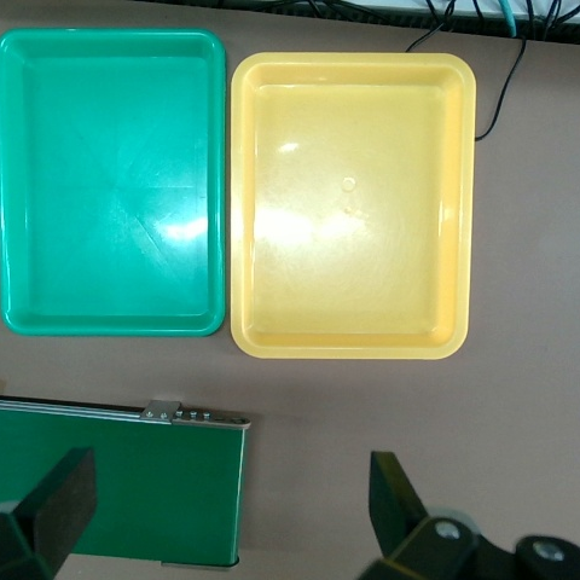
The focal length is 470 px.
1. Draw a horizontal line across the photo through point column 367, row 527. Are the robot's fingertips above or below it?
above
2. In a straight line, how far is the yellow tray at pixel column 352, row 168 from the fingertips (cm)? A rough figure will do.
44 cm
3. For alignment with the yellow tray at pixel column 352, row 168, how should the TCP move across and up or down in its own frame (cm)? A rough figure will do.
right 11 cm and up 16 cm
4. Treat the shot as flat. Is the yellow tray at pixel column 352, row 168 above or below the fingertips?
above
